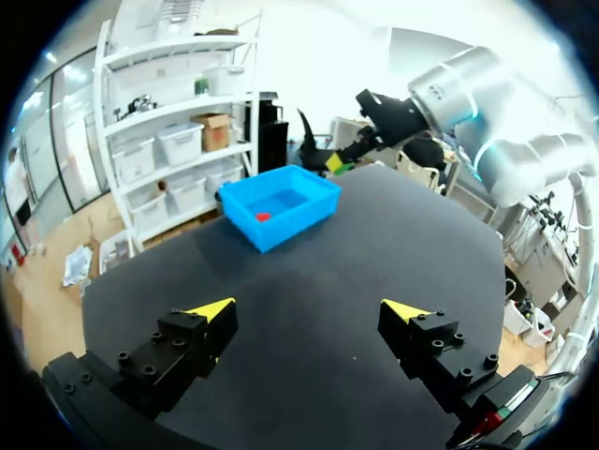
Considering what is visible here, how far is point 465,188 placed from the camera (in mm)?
2297

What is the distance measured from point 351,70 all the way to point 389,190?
2.765 meters

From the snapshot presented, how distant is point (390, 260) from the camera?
386mm

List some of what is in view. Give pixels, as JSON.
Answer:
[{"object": "red cube", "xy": [263, 216]}, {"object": "box", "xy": [282, 207]}]

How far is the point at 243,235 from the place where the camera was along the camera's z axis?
39.6 cm

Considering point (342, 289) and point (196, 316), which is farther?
point (342, 289)

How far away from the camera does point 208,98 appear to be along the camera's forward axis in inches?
39.12

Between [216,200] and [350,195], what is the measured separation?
109.2 cm

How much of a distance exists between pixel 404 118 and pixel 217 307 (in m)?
0.310

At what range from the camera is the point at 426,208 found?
592 millimetres

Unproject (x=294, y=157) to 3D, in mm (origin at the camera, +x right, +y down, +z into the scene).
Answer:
(-146, -776, 2021)

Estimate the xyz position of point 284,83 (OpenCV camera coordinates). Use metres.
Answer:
(-0.260, -1.641, 1.781)

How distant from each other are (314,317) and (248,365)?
0.121 m

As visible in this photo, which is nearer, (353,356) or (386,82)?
(353,356)

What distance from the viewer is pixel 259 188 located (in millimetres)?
476

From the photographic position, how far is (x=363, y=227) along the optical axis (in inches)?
18.29

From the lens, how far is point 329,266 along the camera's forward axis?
1.176 ft

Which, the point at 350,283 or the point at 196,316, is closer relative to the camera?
the point at 196,316
